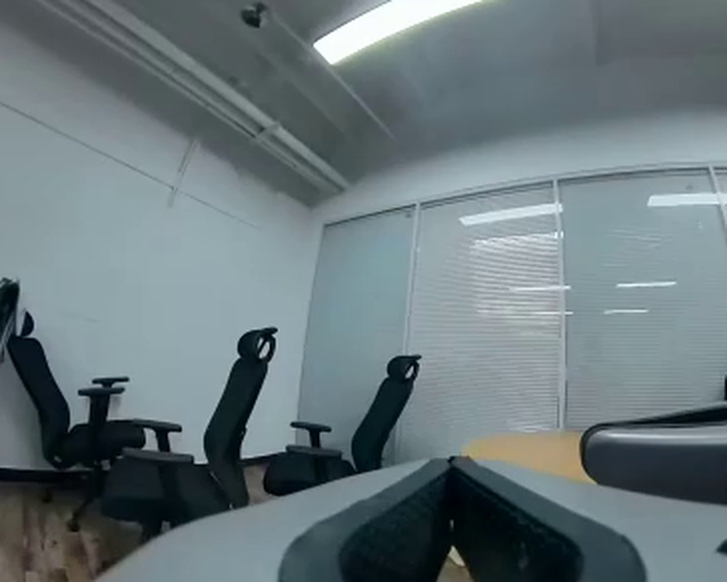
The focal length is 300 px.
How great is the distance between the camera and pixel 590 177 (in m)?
1.55

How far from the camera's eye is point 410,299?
2.19 metres

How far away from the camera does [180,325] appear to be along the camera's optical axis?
217.4cm

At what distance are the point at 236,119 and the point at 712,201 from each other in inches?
130.70

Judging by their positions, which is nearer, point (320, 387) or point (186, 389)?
point (186, 389)

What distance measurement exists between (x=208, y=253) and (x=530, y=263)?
2396 millimetres

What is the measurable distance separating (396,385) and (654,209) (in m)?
1.90

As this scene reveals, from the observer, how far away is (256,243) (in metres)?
2.74

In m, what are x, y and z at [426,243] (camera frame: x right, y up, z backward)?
(0.467, 0.368, -2.232)

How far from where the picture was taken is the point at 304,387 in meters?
2.66

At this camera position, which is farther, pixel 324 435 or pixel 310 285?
pixel 310 285

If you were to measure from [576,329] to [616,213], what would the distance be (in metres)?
0.79

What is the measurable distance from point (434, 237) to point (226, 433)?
1798 millimetres

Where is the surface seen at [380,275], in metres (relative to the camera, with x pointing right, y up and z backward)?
(0.132, 0.129, -2.427)

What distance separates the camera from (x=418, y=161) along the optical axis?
2491 millimetres

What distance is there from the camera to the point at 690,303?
1.03 metres

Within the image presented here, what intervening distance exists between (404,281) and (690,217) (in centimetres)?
199.7

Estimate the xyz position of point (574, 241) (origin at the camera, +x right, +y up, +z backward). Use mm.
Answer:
(1276, 327, -1544)

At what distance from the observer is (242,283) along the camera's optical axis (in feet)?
8.52

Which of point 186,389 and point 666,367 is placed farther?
point 186,389

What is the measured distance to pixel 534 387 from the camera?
1511mm

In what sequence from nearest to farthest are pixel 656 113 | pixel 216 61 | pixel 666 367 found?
pixel 666 367 < pixel 656 113 < pixel 216 61

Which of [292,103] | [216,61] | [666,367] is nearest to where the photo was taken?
[666,367]
